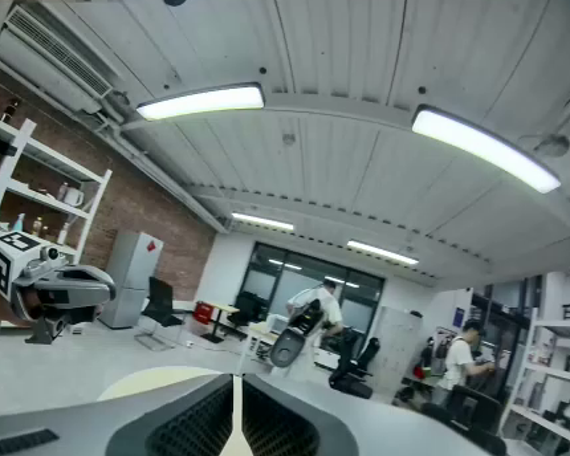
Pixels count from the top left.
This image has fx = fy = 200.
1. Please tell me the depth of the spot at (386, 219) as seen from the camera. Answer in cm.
314 cm
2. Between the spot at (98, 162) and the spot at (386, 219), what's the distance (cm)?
421 cm
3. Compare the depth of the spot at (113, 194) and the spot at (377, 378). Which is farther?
the spot at (377, 378)
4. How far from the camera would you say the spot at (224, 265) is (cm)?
491 cm
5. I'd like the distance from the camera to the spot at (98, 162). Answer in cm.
197 cm
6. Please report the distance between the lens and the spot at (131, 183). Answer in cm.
254 cm
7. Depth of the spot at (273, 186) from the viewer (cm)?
343 cm
